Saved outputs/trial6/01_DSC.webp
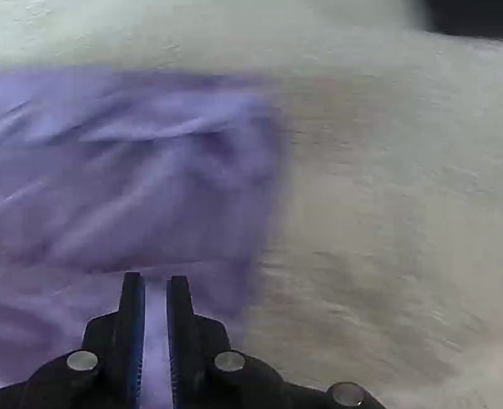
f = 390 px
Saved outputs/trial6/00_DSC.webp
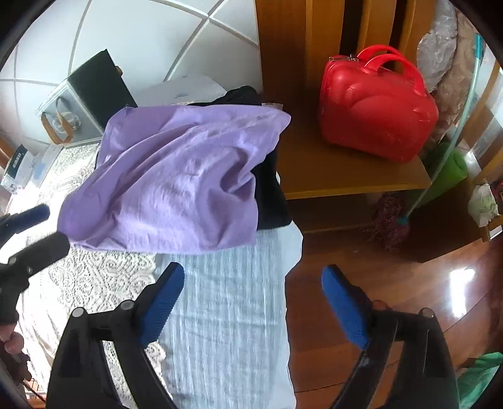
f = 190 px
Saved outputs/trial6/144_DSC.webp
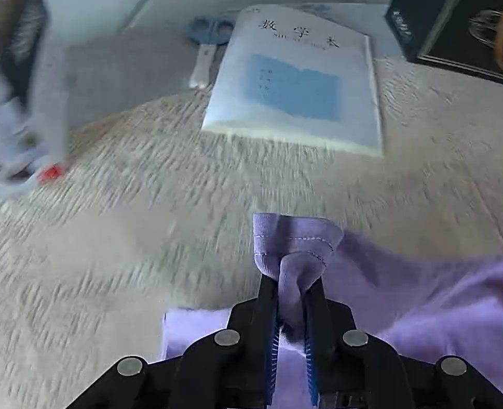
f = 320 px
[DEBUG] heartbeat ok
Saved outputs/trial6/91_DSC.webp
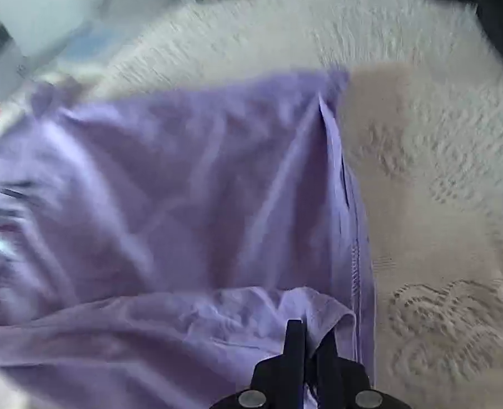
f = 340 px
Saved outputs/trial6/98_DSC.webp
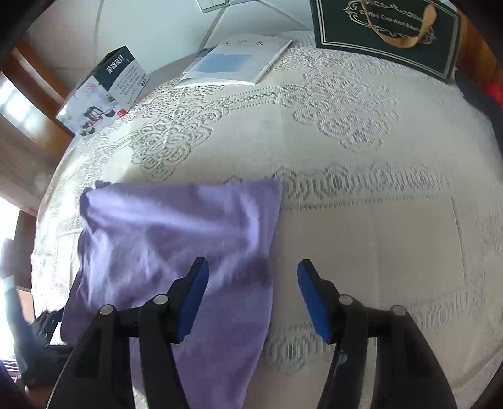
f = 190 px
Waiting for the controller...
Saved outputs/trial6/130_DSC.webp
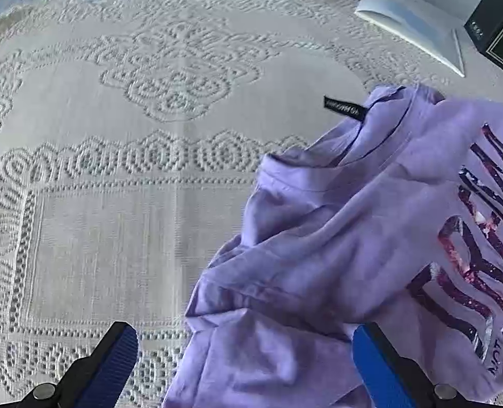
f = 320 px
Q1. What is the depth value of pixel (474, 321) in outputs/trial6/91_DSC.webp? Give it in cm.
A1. 13.8 cm.

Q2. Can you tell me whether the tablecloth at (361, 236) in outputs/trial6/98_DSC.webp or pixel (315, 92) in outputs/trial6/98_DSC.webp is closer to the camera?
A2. The tablecloth at (361, 236) in outputs/trial6/98_DSC.webp.

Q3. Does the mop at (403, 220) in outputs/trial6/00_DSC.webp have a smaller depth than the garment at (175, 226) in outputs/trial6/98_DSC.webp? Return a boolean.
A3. False

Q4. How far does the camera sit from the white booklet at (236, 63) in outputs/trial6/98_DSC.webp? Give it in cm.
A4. 24.5 cm.

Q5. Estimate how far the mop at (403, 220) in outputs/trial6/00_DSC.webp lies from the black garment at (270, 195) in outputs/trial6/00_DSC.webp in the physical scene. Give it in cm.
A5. 99.2 cm.

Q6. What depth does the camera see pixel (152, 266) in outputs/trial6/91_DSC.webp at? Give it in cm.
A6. 20.6 cm.

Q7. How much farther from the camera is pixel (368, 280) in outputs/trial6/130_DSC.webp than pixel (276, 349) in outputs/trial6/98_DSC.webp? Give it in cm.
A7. 6.2 cm.

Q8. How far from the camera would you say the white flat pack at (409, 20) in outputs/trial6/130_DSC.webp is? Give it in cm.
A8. 36.0 cm.

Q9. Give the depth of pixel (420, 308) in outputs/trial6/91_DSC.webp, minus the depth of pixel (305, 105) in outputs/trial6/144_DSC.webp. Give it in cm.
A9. -14.9 cm.

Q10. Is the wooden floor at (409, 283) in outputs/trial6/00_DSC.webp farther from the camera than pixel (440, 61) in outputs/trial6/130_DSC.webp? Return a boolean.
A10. True

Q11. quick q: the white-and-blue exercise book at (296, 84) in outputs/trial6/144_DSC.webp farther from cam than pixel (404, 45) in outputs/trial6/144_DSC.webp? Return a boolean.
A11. False

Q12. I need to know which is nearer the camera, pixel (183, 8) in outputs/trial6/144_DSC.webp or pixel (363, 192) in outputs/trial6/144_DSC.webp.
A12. Pixel (363, 192) in outputs/trial6/144_DSC.webp.

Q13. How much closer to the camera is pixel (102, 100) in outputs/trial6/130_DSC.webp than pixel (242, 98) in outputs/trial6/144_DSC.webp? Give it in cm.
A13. 6.7 cm.

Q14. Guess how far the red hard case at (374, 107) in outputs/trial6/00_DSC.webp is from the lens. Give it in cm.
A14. 30.9 cm.

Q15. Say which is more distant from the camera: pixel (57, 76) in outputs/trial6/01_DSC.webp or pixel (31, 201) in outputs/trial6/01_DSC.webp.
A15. Pixel (57, 76) in outputs/trial6/01_DSC.webp.

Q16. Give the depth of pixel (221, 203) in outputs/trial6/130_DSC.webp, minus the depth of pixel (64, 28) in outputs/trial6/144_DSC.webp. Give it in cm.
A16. -19.5 cm.

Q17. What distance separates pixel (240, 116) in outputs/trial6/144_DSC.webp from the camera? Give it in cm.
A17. 28.9 cm.

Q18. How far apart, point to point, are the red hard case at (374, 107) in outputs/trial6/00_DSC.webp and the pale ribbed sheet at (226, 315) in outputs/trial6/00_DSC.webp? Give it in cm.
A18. 46.1 cm.

